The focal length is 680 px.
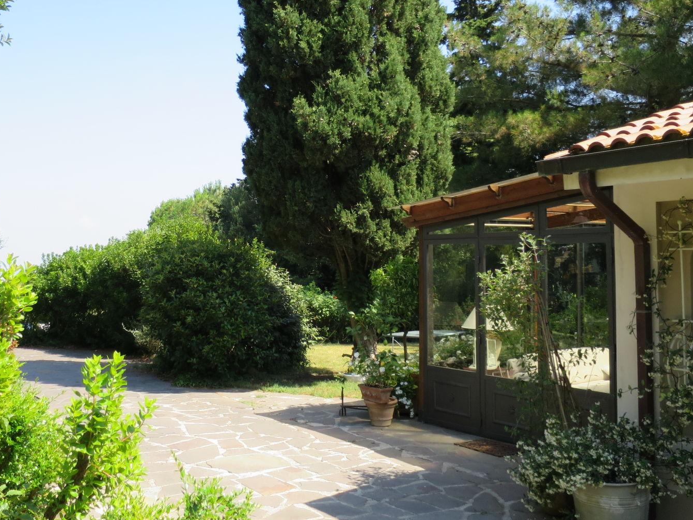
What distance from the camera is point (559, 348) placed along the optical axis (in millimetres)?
6579

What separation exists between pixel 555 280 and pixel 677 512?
2592mm

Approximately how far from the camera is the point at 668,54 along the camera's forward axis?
12.5m

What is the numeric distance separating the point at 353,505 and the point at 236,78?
10534 millimetres

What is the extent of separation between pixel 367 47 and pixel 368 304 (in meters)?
5.12

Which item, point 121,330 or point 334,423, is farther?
point 121,330

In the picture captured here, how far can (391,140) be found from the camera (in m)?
13.5

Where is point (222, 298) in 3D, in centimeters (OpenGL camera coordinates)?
(-244, -75, -1322)

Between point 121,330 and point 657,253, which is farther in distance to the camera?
point 121,330

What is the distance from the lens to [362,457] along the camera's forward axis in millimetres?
8073

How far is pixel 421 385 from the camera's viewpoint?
10017mm

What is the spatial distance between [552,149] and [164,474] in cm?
1219

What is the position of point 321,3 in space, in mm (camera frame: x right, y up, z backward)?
(-497, 5098, -13171)

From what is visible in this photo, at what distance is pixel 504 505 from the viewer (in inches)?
256

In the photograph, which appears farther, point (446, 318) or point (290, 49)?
point (290, 49)

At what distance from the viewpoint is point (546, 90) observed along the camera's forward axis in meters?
16.5

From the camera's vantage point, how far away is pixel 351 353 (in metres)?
17.5

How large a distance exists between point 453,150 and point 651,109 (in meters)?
7.24

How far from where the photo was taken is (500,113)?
1648 cm

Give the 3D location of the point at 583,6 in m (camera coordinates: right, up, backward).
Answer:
(5.48, 5.91, -15.88)

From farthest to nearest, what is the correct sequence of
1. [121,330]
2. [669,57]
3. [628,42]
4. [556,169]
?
[121,330], [628,42], [669,57], [556,169]

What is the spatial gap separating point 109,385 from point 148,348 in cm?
1404

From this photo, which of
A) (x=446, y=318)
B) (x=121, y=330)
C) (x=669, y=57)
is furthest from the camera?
(x=121, y=330)
